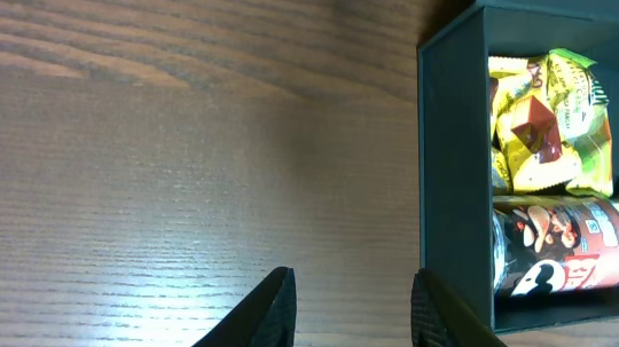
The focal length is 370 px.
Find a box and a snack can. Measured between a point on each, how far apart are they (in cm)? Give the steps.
Box: at (606, 4), depth ≈ 23.5 cm
Snack can: at (563, 242), depth ≈ 21.9 cm
Difference across the image ≈ 15.3 cm
Depth difference = 23.5 − 21.9 = 1.6 cm
Total distance = √(difference across the image² + depth difference²) = √(15.3² + 1.6²) = 15.4 cm
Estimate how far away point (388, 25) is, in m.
0.28
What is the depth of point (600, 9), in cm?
22.9
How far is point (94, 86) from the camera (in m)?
0.23
